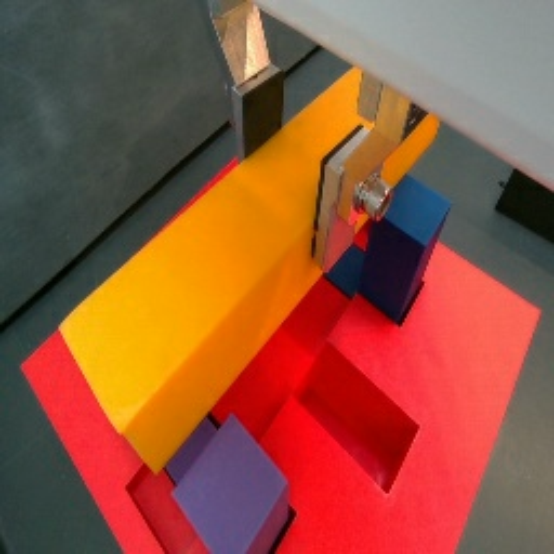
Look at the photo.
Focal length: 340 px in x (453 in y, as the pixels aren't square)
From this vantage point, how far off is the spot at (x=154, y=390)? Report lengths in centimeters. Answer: 9.3 cm
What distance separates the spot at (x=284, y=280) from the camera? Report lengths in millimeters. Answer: 125 mm
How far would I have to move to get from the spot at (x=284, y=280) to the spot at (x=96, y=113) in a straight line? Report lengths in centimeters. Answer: 28.1 cm
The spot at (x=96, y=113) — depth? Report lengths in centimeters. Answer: 31.6 cm
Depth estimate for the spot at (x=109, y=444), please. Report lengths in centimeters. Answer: 18.2 cm
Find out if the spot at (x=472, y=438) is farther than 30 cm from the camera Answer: no
